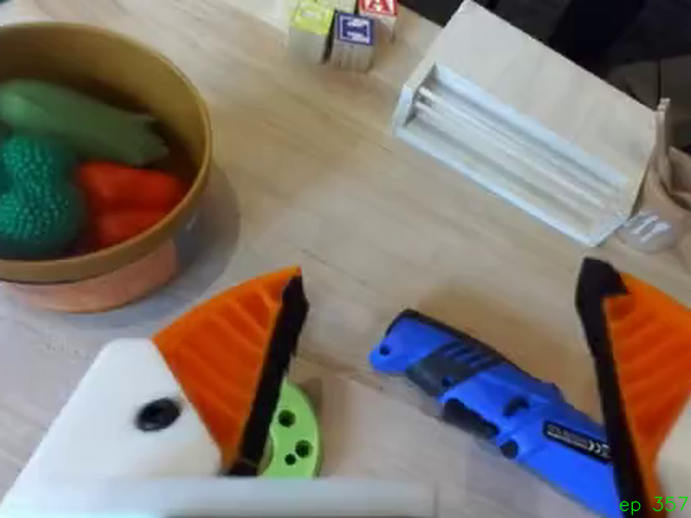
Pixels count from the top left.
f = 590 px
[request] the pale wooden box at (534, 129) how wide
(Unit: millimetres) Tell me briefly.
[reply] About 118 millimeters.
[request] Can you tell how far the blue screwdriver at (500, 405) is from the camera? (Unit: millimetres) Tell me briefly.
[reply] About 342 millimeters.
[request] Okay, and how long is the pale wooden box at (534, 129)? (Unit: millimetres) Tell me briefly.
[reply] Probably 183 millimeters.
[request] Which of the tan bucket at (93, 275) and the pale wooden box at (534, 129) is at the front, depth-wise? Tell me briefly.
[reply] The nearer one is the tan bucket.
